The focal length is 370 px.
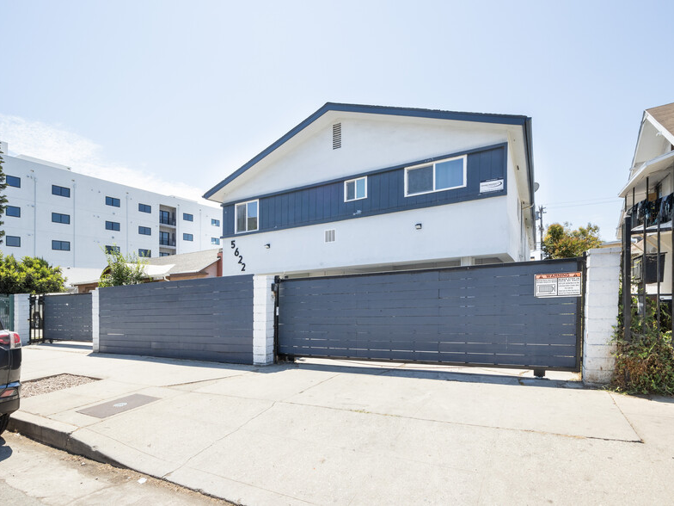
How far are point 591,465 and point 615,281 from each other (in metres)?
3.20

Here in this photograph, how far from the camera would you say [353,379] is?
6477 millimetres

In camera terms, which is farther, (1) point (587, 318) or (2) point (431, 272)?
(2) point (431, 272)

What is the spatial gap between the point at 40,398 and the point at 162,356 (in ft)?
11.5

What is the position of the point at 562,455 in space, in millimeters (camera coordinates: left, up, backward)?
(-2063, -1850, -3378)

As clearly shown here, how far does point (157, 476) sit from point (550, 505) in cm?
343

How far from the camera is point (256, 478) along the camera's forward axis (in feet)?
11.2

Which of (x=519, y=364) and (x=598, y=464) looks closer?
(x=598, y=464)

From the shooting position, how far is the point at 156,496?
132 inches

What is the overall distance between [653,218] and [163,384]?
1516 centimetres

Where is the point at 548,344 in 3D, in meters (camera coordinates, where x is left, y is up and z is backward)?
(-3.37, -1.46, -5.88)

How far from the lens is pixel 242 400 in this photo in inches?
220

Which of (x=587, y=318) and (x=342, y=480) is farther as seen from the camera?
(x=587, y=318)

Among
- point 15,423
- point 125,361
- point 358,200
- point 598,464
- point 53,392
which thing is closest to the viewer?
point 598,464

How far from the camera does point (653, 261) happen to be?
8.95 m

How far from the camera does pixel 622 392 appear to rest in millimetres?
5016

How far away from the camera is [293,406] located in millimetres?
5165

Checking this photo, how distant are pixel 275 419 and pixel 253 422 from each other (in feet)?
0.91

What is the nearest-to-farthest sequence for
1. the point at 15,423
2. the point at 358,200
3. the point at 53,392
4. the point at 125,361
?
the point at 15,423, the point at 53,392, the point at 125,361, the point at 358,200

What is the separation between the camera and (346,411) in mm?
4835

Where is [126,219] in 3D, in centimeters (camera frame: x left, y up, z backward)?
(2660, 420, -4757)

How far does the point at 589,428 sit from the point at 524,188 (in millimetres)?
13873

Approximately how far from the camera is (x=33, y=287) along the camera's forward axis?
2004cm
